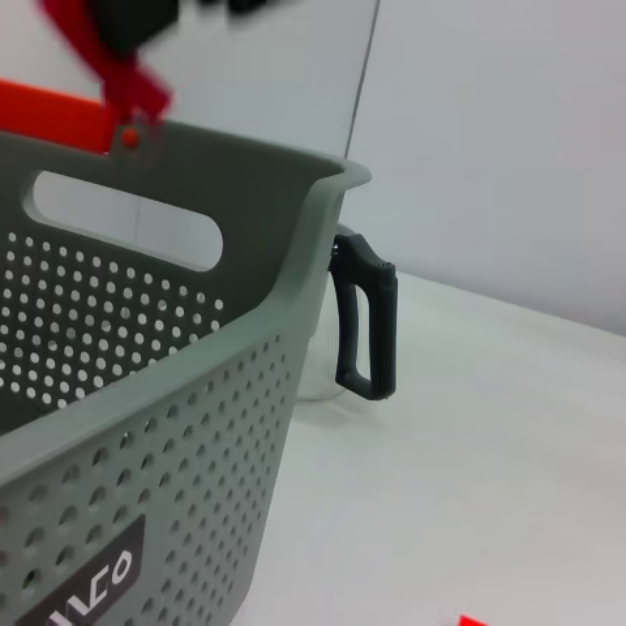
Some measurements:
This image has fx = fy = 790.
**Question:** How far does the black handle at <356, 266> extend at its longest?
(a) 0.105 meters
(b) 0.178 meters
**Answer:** (a) 0.105 meters

